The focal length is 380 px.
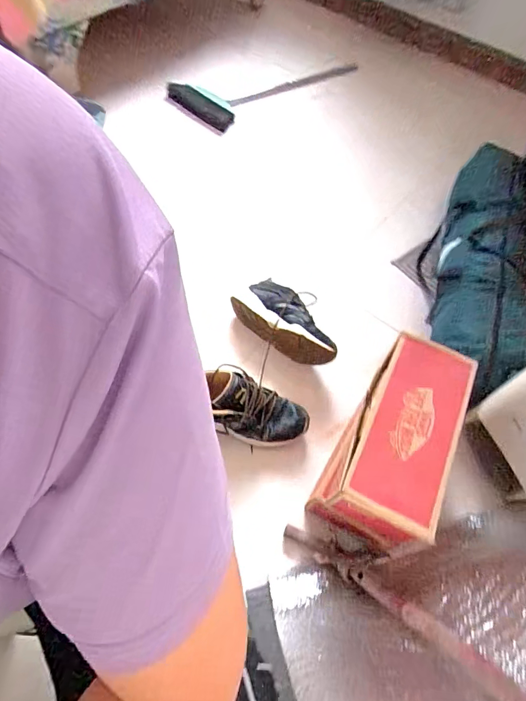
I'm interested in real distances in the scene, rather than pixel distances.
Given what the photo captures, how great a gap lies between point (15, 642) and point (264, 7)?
248.2 centimetres

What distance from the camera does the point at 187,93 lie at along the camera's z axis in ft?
4.42

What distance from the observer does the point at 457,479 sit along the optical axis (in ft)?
2.58

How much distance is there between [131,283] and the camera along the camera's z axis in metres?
0.10

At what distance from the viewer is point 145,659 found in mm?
168

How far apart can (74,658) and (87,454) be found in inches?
12.57

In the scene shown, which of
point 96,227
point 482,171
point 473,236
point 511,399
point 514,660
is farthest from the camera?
point 482,171

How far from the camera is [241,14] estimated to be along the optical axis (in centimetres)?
203.8

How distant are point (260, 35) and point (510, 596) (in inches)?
94.82

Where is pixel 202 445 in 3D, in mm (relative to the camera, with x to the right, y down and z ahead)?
(-26, 41, 163)

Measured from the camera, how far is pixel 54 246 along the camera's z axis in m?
0.10

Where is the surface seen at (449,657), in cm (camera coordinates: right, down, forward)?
(22.3, 36.7, 45.7)

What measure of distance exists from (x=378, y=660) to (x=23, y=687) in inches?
24.19

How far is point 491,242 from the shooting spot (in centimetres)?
87.8

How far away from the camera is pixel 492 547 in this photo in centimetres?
61.2

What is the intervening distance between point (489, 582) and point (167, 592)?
55.8cm

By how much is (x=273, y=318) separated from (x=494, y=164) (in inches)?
29.97

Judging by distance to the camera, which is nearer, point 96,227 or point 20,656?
point 96,227

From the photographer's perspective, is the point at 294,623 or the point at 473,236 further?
the point at 473,236

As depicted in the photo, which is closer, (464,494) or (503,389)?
(503,389)

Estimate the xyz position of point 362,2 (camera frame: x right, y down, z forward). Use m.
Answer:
(0.365, -1.283, 1.428)

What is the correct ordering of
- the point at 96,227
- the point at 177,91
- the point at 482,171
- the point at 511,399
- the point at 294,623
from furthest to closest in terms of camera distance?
the point at 177,91
the point at 482,171
the point at 511,399
the point at 294,623
the point at 96,227

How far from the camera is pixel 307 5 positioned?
1716 mm
